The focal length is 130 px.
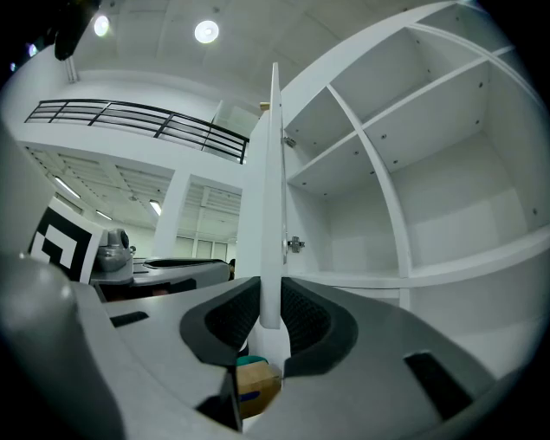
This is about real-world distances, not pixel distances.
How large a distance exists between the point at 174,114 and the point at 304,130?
2.749 m

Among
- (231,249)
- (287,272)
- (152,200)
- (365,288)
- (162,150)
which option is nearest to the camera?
(365,288)

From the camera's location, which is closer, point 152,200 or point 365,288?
point 365,288

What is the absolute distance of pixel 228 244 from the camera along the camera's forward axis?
6113 millimetres

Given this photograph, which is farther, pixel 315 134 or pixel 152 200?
pixel 152 200

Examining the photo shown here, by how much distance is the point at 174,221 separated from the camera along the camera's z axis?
130.6 cm

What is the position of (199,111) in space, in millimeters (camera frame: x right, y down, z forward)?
(-1725, -2492, 2224)

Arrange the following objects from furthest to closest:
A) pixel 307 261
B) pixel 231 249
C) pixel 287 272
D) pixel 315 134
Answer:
pixel 231 249, pixel 315 134, pixel 307 261, pixel 287 272

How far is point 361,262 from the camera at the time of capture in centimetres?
39.5

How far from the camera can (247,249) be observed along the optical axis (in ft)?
4.434

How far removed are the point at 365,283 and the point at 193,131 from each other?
2.912 metres

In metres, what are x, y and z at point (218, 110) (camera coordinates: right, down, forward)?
(-1.403, -2.740, 2.546)

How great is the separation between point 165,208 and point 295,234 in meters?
1.599

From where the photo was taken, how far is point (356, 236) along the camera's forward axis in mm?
429

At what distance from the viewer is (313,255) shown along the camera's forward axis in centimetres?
42.8

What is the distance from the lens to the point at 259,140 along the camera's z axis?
1748mm

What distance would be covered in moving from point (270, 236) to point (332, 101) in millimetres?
610

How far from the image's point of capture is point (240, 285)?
91 millimetres

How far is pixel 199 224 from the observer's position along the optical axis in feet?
12.596

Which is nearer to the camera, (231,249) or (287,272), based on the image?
(287,272)

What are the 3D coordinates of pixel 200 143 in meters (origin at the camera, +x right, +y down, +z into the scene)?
(-1.298, -1.334, 1.906)

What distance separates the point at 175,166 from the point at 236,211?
177.2 centimetres

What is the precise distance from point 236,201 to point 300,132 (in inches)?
88.72
